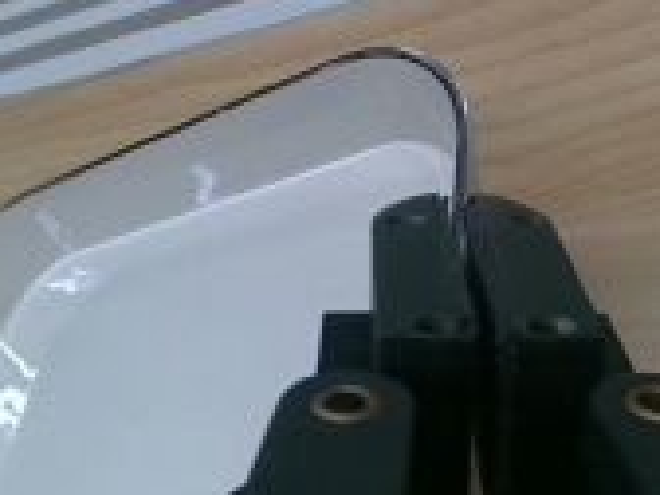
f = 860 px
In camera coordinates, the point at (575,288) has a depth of 84 millimeters.
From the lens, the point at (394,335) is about 77 millimeters away.
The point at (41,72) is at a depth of 308 millimeters.
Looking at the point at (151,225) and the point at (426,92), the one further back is the point at (151,225).
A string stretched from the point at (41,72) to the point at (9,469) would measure 158 millimeters.
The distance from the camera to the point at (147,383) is 193 millimeters.
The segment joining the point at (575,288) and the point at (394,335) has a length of 20 millimeters.
